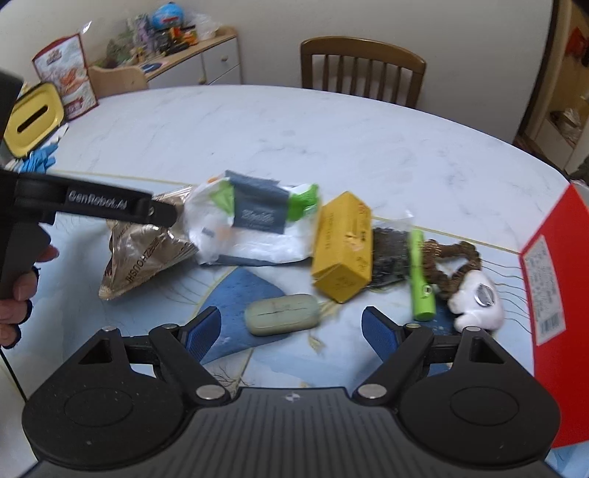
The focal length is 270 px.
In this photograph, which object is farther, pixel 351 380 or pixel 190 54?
pixel 190 54

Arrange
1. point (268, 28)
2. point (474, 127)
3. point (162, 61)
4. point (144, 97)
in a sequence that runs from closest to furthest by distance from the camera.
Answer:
point (144, 97), point (162, 61), point (268, 28), point (474, 127)

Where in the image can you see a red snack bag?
(62, 85)

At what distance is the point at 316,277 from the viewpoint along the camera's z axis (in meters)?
0.194

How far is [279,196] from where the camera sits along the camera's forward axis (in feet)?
0.664

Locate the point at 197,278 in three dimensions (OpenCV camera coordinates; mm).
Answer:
(-77, 27, 217)

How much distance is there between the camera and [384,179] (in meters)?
0.293

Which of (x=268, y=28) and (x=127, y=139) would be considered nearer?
(x=127, y=139)

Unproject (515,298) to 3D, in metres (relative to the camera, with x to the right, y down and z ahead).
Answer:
(0.214, 0.050, 0.195)

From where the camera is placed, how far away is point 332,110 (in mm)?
400

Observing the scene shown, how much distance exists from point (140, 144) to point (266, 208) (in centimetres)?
29.3

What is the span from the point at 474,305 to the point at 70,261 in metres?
0.383

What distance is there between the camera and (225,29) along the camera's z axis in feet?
2.783

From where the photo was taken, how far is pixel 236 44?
0.907m

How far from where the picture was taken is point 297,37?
2.840 feet

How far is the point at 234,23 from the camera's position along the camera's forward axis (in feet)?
2.780

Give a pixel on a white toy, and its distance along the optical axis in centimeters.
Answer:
[477, 302], 17.2 centimeters

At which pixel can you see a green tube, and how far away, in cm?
[421,279], 19.5 cm

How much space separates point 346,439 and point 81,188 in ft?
0.497

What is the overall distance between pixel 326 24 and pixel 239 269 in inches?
41.57

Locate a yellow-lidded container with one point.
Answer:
[31, 121]

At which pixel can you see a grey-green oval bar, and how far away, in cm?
(282, 319), 18.1 cm

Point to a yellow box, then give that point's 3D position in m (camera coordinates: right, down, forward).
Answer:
(344,242), at (0.036, -0.002, 0.186)
